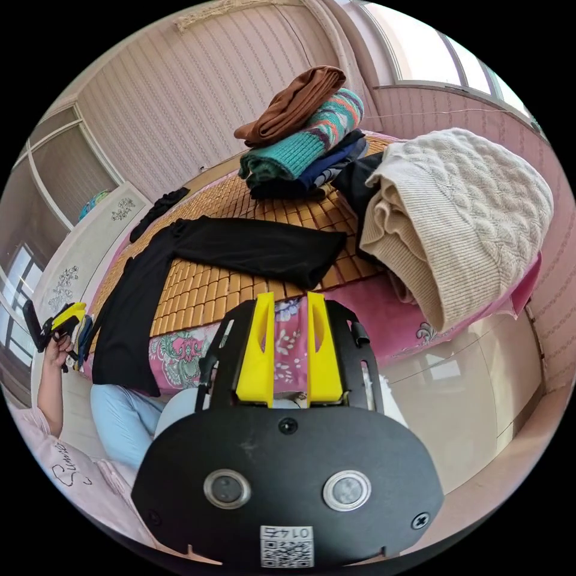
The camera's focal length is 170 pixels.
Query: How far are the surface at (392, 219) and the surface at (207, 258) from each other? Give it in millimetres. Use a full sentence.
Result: The real-world distance between the surface at (392, 219) and the surface at (207, 258) is approximately 373 mm.
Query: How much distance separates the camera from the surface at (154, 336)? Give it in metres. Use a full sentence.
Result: From where the picture was taken, the surface at (154, 336) is about 0.311 m away.
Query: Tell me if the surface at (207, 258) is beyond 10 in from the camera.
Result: yes
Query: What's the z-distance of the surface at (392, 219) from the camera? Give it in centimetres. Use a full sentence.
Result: From the viewpoint of this photo, the surface at (392, 219) is 15.3 cm away.
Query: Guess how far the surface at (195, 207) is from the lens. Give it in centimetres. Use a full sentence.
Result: The z-distance from the camera to the surface at (195, 207) is 65.8 cm.
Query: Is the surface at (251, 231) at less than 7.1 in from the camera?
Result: no
